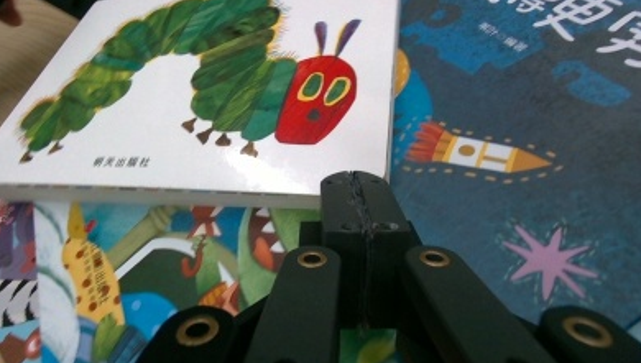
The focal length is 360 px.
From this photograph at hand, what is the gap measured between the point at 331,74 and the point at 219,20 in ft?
0.26

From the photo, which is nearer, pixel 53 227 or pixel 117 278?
pixel 117 278

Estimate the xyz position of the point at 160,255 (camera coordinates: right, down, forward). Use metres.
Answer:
(-0.056, 0.026, 0.125)

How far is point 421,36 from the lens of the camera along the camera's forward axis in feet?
0.50

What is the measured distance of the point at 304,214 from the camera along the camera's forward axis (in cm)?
10.9

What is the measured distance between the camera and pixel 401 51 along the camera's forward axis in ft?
0.49

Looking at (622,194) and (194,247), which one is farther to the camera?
(194,247)

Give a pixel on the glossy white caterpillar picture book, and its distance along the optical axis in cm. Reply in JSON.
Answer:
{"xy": [221, 89], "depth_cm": 13.5}

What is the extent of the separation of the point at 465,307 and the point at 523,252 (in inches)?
2.08

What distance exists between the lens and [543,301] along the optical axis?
9.0cm

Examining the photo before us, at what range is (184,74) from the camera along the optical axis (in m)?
0.15

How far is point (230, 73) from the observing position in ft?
0.46

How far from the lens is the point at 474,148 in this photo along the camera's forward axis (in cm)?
11.7

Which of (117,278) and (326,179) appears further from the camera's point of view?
(117,278)

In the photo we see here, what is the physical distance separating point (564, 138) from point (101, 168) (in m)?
0.16

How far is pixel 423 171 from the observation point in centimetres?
11.7

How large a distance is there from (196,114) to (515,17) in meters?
0.13

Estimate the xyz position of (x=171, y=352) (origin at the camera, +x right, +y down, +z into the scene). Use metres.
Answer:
(-0.021, 0.024, 0.050)
